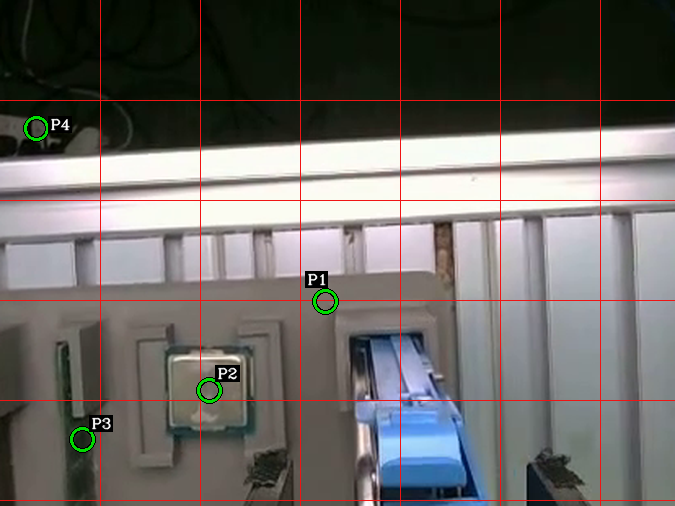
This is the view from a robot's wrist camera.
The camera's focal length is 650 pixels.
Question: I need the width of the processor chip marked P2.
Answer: 1.4 in.

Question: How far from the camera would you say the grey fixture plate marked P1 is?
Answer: 10.8 in.

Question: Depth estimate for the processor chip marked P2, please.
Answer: 10.3 in.

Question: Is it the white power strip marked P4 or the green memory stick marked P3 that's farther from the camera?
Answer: The white power strip.

